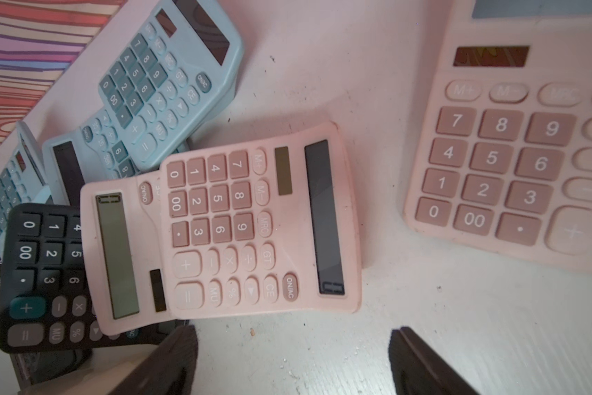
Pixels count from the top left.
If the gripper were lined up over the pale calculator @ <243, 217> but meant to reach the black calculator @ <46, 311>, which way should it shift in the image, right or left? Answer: Left
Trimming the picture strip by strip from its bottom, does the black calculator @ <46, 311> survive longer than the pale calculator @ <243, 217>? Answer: No
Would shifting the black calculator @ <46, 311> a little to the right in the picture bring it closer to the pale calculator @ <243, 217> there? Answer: Yes
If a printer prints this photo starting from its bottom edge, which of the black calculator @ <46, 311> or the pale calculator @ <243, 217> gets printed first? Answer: The black calculator
